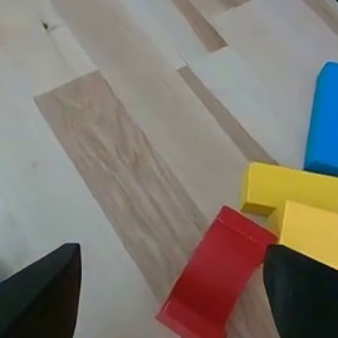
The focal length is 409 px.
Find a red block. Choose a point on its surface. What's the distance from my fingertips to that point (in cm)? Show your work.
Where the fingertips would meet: at (173, 259), depth ~ 11.0 cm
Red block: at (213, 277), depth ~ 20.3 cm
Ahead = object depth - fingertip depth = 20.3 - 11.0 = 9.3 cm
Right of the fingertips ~ 2.9 cm
Down from the fingertips ~ 2.5 cm
Total distance = sqrt(ahead**2 + right**2 + down**2) = sqrt(9.3**2 + 2.9**2 + 2.5**2) = 10.1 cm
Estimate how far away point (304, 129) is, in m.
0.252
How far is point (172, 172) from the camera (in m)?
0.236
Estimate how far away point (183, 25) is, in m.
0.280
